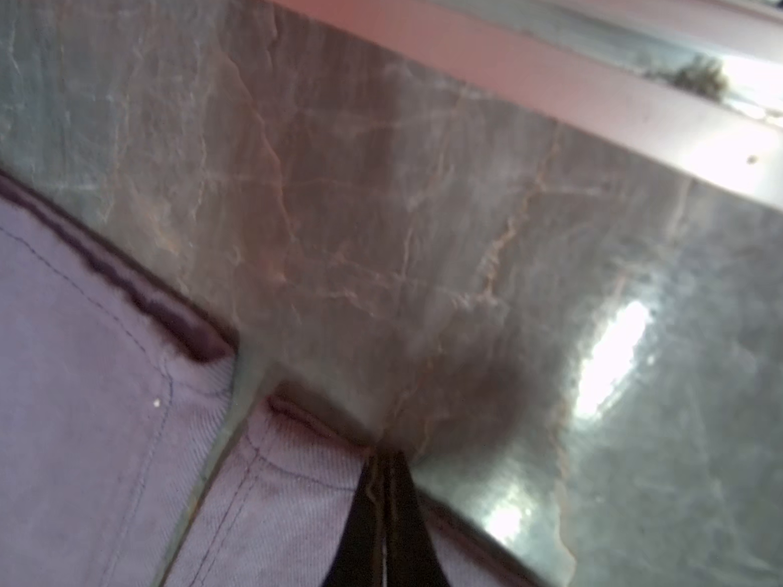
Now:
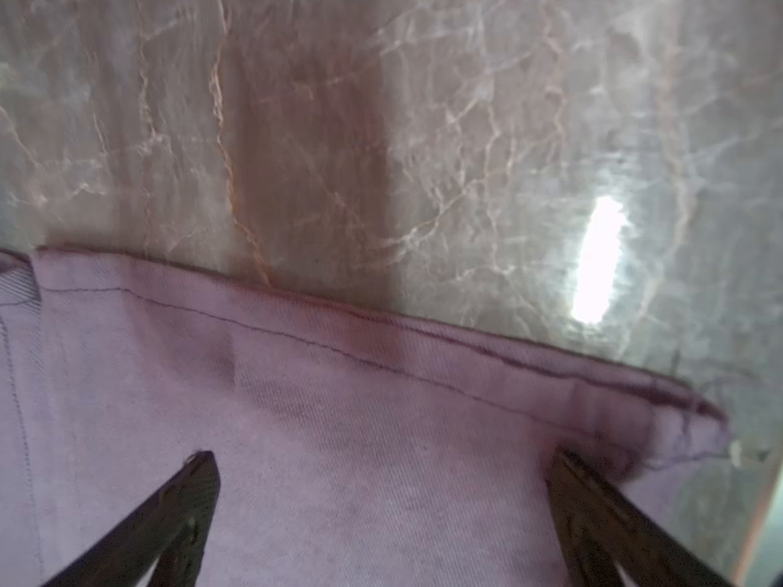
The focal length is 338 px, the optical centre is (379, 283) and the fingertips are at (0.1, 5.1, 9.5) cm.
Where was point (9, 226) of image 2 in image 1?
[215, 280]
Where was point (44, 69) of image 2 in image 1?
[364, 146]
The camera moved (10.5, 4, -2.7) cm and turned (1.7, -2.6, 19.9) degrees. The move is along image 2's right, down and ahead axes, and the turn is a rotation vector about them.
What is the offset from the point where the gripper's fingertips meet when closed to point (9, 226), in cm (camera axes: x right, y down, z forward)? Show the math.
Same point in image 1: (215, 280)
Lens distortion: small
With the camera's turn undone = (215, 280) rotated by (-1.7, 2.6, -19.9) degrees = (243, 342)
Parallax in x = 243 - 9 = 234 px
Pixels from centre = 243 - 379 = -136 px
Depth = (focal length × move right - pixels from centre × move ahead) / parallax = (338 × 10.5 - (-136) × (-2.7)) / 234 = (3549 - 367.2) / 234 = 3181.8 / 234 = 13.6 cm
Right of the camera = (x - centre x) × depth / focal length = (9 - 379) × 13.6 / 338 = -14.9 cm
Down from the camera = (y - centre y) × depth / focal length = (226 - 283) × 13.6 / 338 = -2.3 cm
From the fingertips = (right, down, depth) - fingertips = (-14.9, -2.3, 13.6) - (0.1, 5.1, 9.5) = (-15.0, -7.4, 4.1) cm
Between the fingers? no
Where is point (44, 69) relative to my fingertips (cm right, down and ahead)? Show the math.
Same point in image 1: (364, 146)
Lens distortion: small
With the camera's turn undone = (364, 146) rotated by (-1.7, 2.6, -19.9) degrees = (336, 168)
Parallax in x = 336 - 44 = 292 px
Pixels from centre = 336 - 379 = -43 px
Depth = (focal length × move right - pixels from centre × move ahead) / parallax = (338 × 10.5 - (-43) × (-2.7)) / 292 = (3549 - 116.1) / 292 = 3432.9 / 292 = 11.8 cm
Right of the camera ≈ -11.8 cm
Down from the camera ≈ -7.0 cm
From the fingertips = (right, down, depth) - fingertips = (-11.8, -7.0, 11.8) - (0.1, 5.1, 9.5) = (-11.9, -12.1, 2.3) cm
Between the fingers? no
